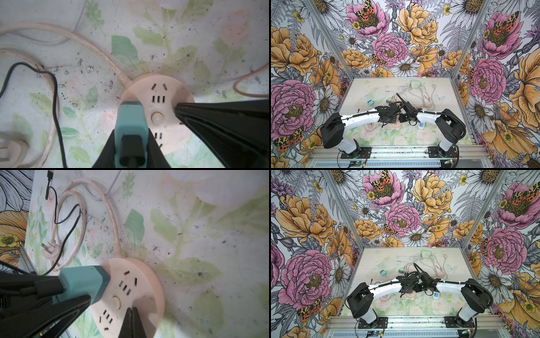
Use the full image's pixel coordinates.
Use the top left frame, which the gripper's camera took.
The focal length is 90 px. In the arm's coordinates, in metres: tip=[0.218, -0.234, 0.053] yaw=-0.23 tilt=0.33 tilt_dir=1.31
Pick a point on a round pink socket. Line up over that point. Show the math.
Round pink socket: pixel (160, 90)
Where the gripper would land: (130, 111)
Error right in the image ~ 0.035 m
Error up in the image ~ 0.037 m
Image right, in the arm's axes = (cos(yaw), sin(yaw)) = (cos(-0.23), sin(-0.23)) = (0.974, -0.228)
Image up, in the arm's axes = (-sin(yaw), cos(yaw)) = (0.228, 0.974)
Move = error right * image right + error up * image up = 0.035 * (0.974, -0.228) + 0.037 * (0.228, 0.974) = (0.043, 0.028) m
Target = tip + move = (0.218, -0.234) + (0.043, 0.028) = (0.261, -0.206) m
Distance to move = sqrt(0.043**2 + 0.028**2) = 0.051 m
Lined up before moving (within 0.02 m)? 0.051 >= 0.02, so no
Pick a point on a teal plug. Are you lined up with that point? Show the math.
Teal plug: pixel (131, 115)
Where the gripper would land: (130, 111)
Error right in the image ~ 0.000 m
Error up in the image ~ 0.025 m (measured parallel to the ground, though from here the point appears below the landing spot)
Image right, in the arm's axes = (cos(yaw), sin(yaw)) = (cos(-0.23), sin(-0.23)) = (0.974, -0.228)
Image up, in the arm's axes = (-sin(yaw), cos(yaw)) = (0.228, 0.974)
Move = error right * image right + error up * image up = 0.000 * (0.974, -0.228) + 0.025 * (0.228, 0.974) = (0.006, 0.024) m
Target = tip + move = (0.218, -0.234) + (0.006, 0.024) = (0.224, -0.210) m
Distance to move = sqrt(0.006**2 + 0.024**2) = 0.025 m
Lined up (within 0.02 m)? 0.025 >= 0.02, so no
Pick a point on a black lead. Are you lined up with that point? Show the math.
Black lead: pixel (54, 96)
Where the gripper would land: (130, 111)
Error right in the image ~ -0.110 m
Error up in the image ~ 0.023 m
Image right, in the arm's axes = (cos(yaw), sin(yaw)) = (cos(-0.23), sin(-0.23)) = (0.974, -0.228)
Image up, in the arm's axes = (-sin(yaw), cos(yaw)) = (0.228, 0.974)
Move = error right * image right + error up * image up = -0.110 * (0.974, -0.228) + 0.023 * (0.228, 0.974) = (-0.102, 0.047) m
Target = tip + move = (0.218, -0.234) + (-0.102, 0.047) = (0.116, -0.187) m
Distance to move = sqrt((-0.102)**2 + 0.047**2) = 0.112 m
Lined up (within 0.02 m)? 0.112 >= 0.02, so no
